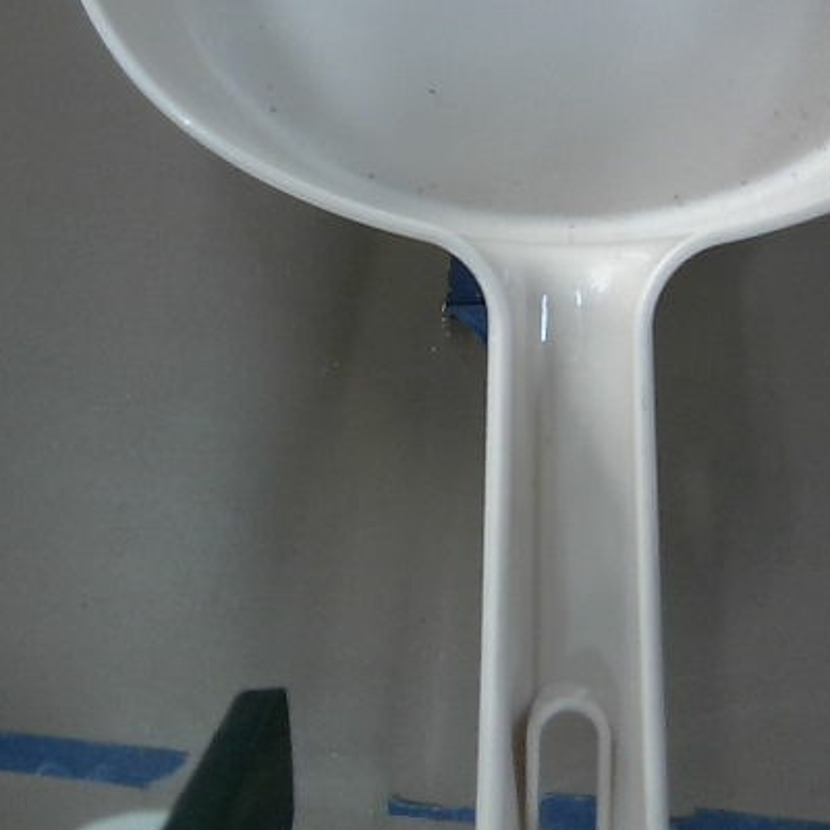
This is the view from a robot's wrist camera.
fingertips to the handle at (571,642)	14 mm
